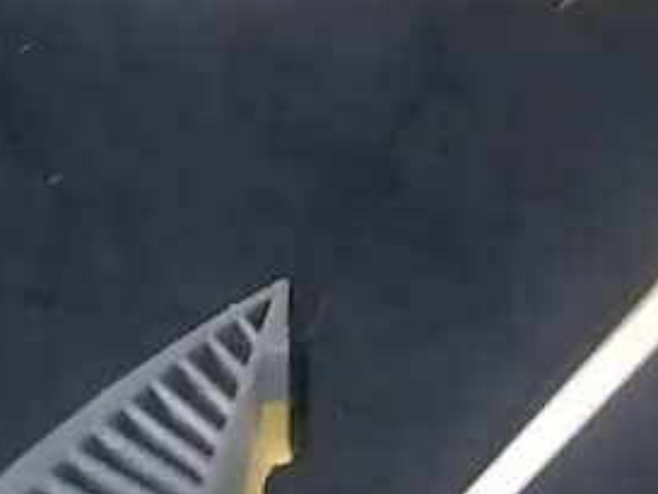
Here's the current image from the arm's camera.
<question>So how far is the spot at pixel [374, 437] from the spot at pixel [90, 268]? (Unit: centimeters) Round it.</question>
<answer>6 centimeters</answer>
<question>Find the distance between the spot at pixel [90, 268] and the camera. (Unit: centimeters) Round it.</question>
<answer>18 centimeters</answer>
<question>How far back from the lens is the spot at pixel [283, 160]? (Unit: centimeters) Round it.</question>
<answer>17 centimeters</answer>
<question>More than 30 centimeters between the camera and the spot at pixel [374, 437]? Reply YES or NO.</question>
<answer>NO</answer>
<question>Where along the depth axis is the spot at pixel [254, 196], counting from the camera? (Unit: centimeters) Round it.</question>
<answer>17 centimeters</answer>
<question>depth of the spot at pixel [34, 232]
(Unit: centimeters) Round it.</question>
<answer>18 centimeters</answer>
